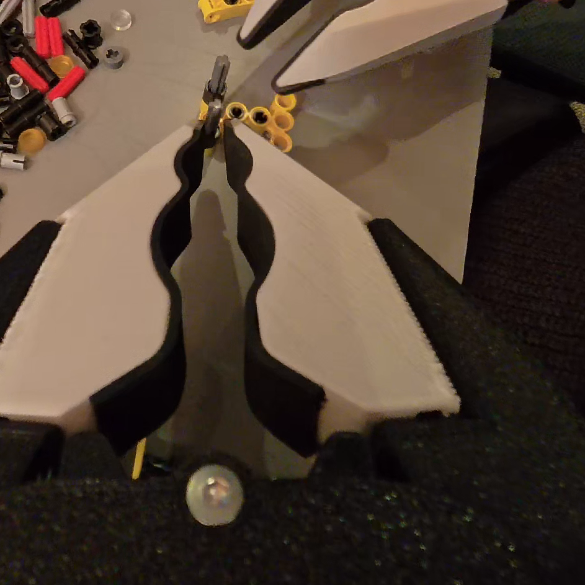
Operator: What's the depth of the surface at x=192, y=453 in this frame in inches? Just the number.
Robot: 6.1
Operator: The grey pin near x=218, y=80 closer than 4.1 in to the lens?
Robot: No.
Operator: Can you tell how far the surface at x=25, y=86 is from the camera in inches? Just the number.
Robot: 5.8
